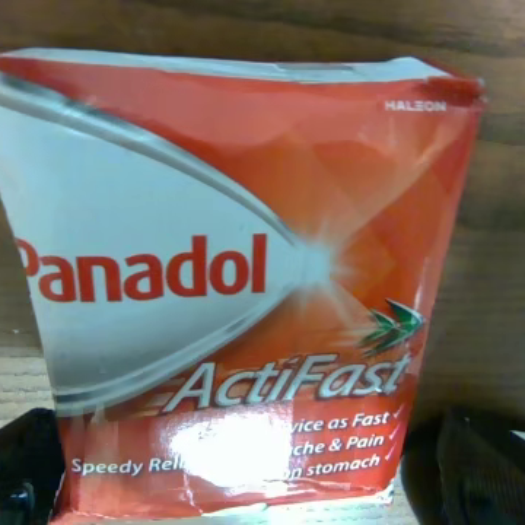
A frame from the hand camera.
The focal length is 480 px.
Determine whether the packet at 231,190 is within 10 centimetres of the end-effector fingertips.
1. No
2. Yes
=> 2
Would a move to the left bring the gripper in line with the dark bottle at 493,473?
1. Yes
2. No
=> 2
